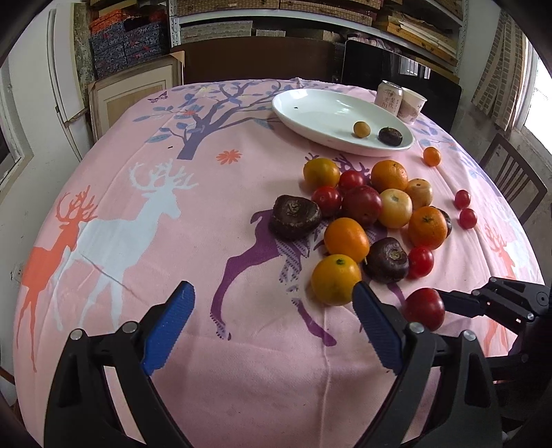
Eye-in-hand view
(1) With the camera as the reference point, is the yellow fruit at (321,171) farther or closer than the white plate at (324,117)?
Solution: Closer.
(2) To be at the white plate at (324,117), must the orange fruit at (345,237) go farther from the camera or closer to it?
Solution: Farther.
(3) In this wrist-camera image, is the dark brown fruit at (294,216) farther from the camera than the white plate at (324,117) or closer to it?
Solution: Closer.
(4) Would you say the dark brown fruit at (294,216) is wider than 71 mm?
Solution: No.
(5) To reach the white plate at (324,117) in this image, which way should the dark brown fruit at (294,216) go vertically?
Solution: Up.
(6) Vertical direction only, in the image: which way is the orange fruit at (345,237) from the white plate at (324,117), up or down?
Solution: Down.
